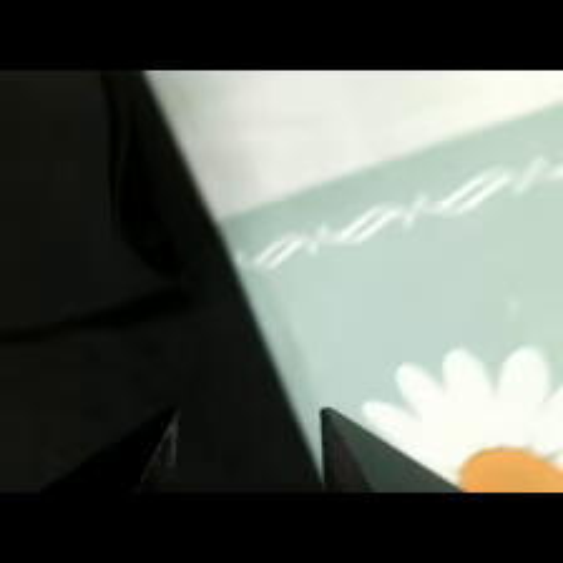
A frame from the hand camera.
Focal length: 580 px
Q1. From where the camera sits, does point 388,99 lie nearer than point 99,350?
A1. yes

Q2. Can you tell if point 355,119 is closer to the camera than point 343,446?
A2. no

Q3. Relative to the camera, is point 529,227 farther off than point 229,473?
A3. no

